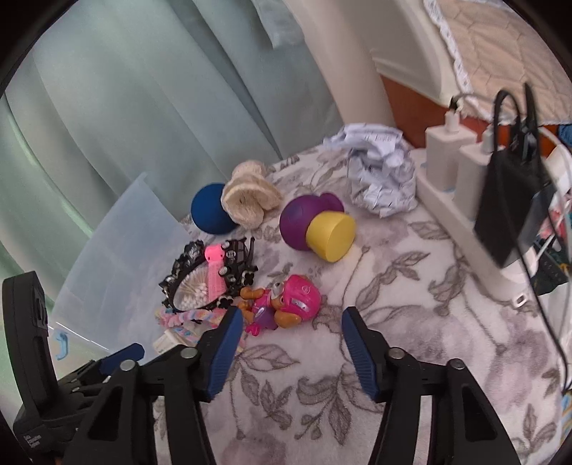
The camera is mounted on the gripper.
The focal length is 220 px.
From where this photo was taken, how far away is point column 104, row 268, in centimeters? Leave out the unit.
33.9
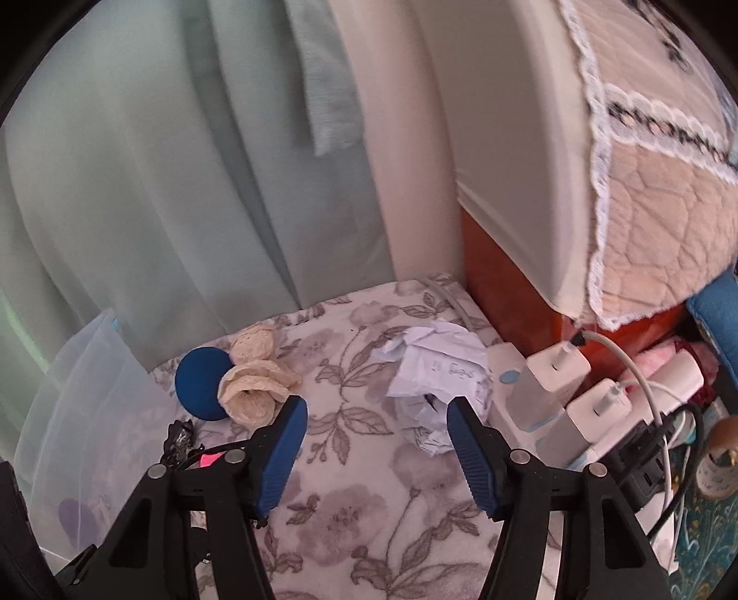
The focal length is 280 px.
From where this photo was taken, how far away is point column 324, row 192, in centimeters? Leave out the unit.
26.4
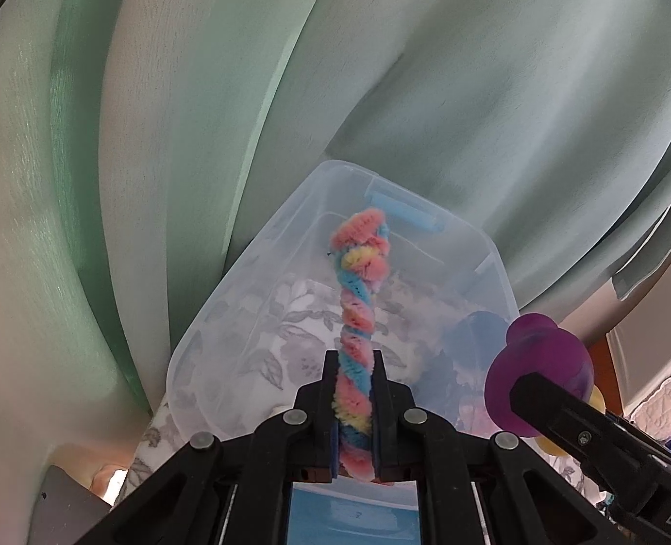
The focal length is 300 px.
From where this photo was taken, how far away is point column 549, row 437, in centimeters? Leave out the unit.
7.3
